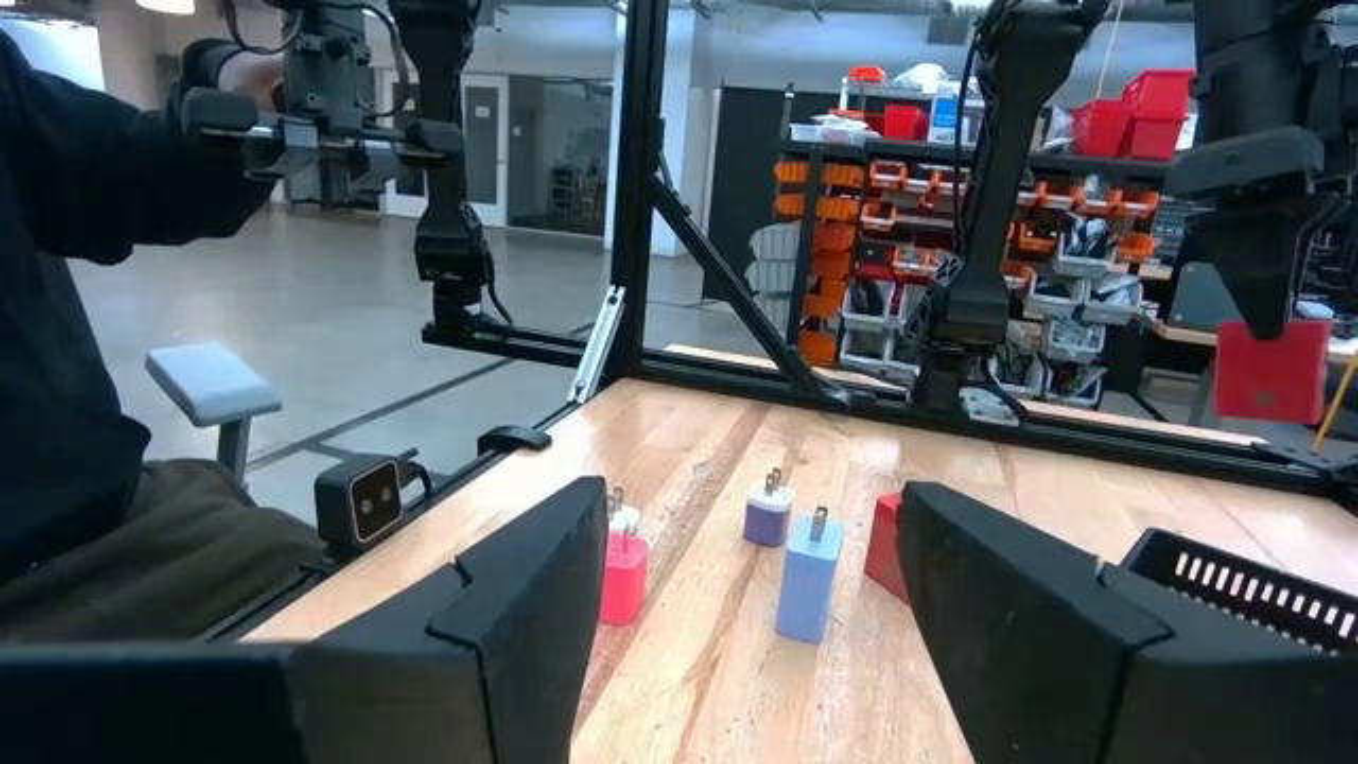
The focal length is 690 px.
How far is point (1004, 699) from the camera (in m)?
0.08
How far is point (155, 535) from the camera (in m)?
0.46
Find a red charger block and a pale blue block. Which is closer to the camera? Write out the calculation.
Red charger block: pixel (879, 571), depth ~ 44.7 cm
Pale blue block: pixel (813, 554), depth ~ 37.4 cm
Depths: 37.4 < 44.7
Answer: pale blue block
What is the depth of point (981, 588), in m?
0.08
